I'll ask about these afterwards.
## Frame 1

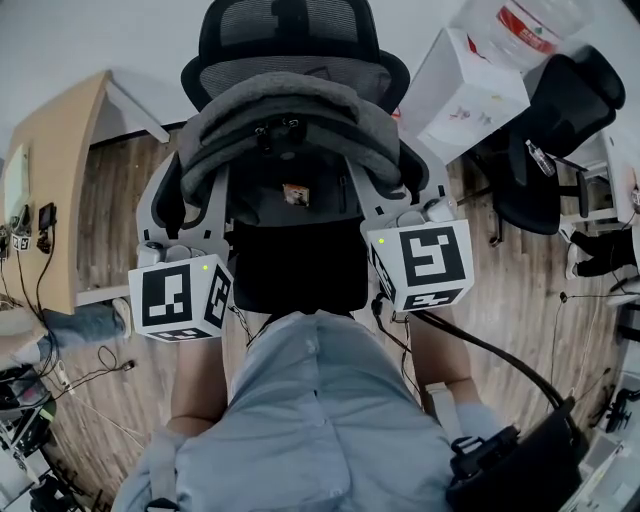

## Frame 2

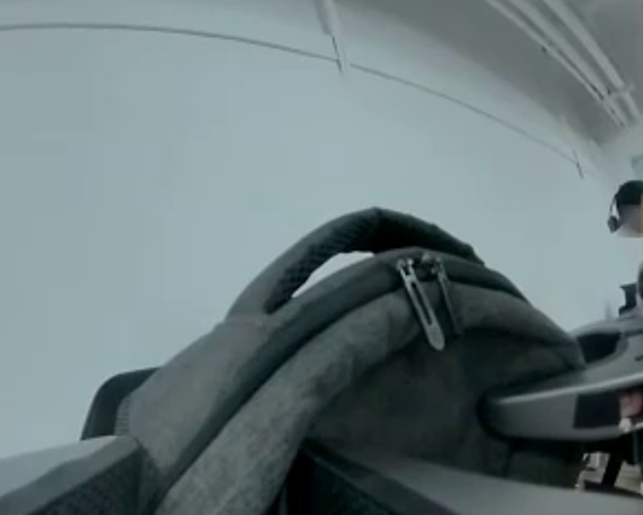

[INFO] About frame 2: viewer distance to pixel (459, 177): 1.424m.
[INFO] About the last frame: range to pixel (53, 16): 0.669m.
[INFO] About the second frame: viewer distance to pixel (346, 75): 1.210m.
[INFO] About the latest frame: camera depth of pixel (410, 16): 1.659m.
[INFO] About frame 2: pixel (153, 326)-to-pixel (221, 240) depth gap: 0.137m.
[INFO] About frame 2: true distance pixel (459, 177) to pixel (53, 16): 1.577m.
